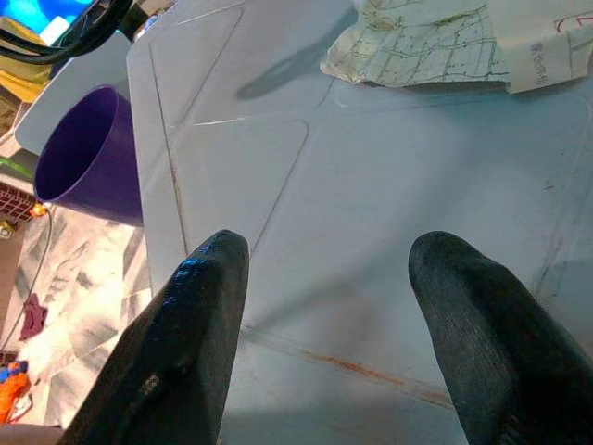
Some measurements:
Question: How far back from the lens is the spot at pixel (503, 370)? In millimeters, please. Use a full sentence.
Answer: The estimated depth of the spot at pixel (503, 370) from the camera is 61 millimeters.

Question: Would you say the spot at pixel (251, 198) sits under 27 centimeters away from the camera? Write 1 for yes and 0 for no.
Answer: 1

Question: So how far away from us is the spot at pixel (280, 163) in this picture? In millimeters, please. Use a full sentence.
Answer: The camera is separated from the spot at pixel (280, 163) by 207 millimeters.

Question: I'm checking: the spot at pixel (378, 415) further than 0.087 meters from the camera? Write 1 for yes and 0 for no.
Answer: 1

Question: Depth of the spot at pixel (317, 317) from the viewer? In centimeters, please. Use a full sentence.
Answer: The spot at pixel (317, 317) appears at a camera distance of 14.4 centimeters.

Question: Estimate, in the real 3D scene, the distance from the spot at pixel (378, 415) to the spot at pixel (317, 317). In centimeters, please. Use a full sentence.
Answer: A straight line from the spot at pixel (378, 415) to the spot at pixel (317, 317) would be 4.1 centimeters long.

